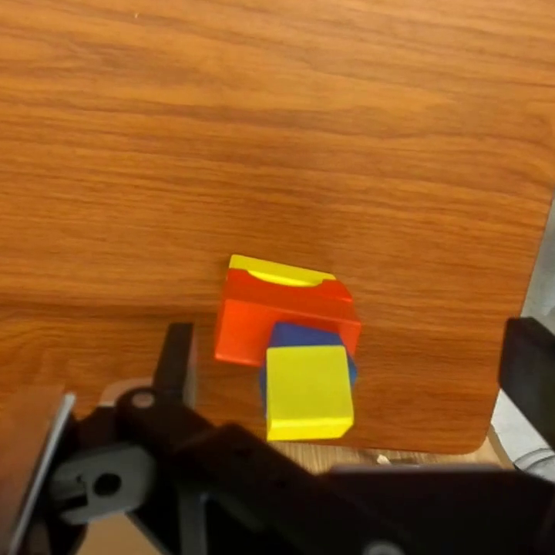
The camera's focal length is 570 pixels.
- For this image, determine the depth of the yellow block located at [308, 388].
- 8.8 inches.
- Give your best guess for how wide the yellow block located at [308, 388] is.
- 1.3 inches.
